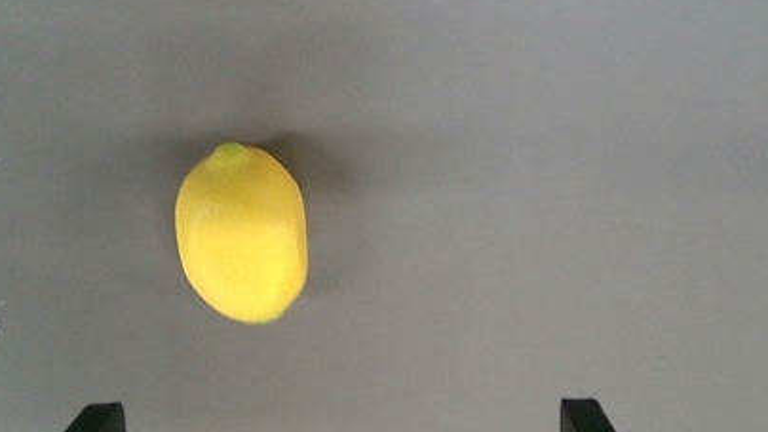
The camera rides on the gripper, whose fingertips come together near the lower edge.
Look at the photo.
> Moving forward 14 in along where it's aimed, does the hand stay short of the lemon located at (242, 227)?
no
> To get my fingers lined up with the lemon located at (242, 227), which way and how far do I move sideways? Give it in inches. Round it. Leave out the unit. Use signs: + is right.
-2
